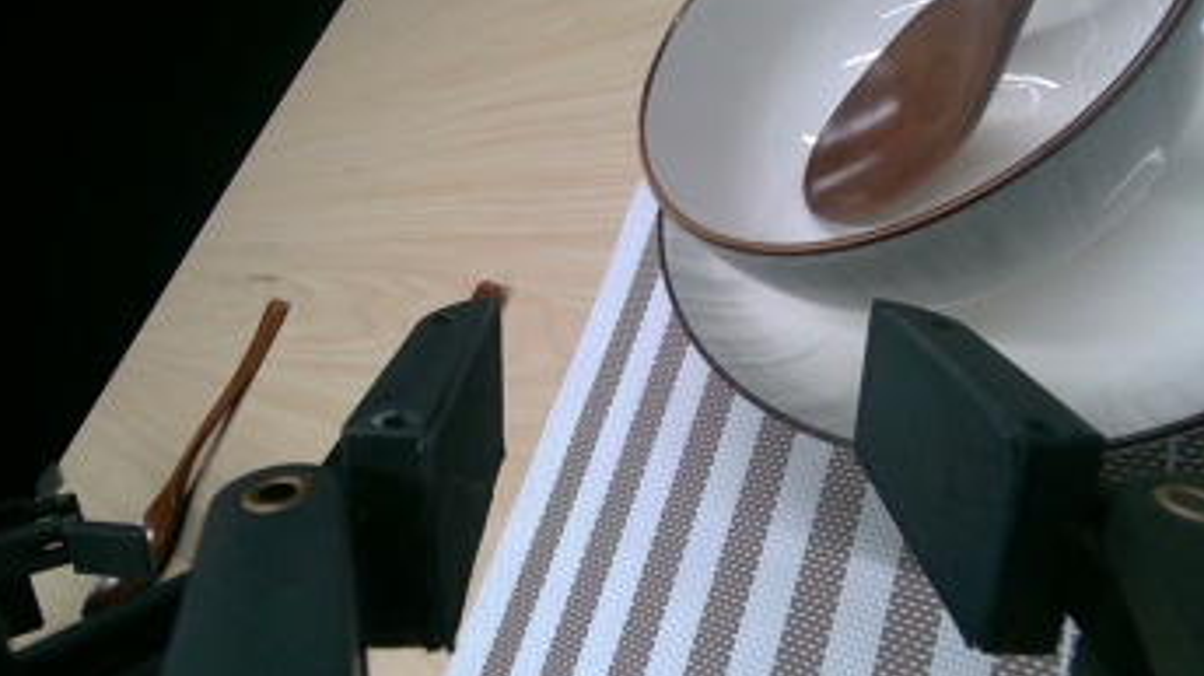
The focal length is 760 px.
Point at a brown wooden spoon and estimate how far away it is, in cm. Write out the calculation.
Position in the image: (904, 117)
Edges: (921, 11), (1001, 73)
Size in the image = sqrt((1001 - 921)**2 + (73 - 11)**2) = 101 px
Real size ~ 2.3 cm
Distance = focal length * real size / size in the image = 760 * 2.3 / 101 = 17.3 cm
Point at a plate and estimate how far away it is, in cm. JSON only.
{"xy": [1188, 316], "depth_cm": 15.0}
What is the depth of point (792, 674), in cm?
17.4
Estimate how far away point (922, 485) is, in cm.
8.3
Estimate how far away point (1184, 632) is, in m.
0.052
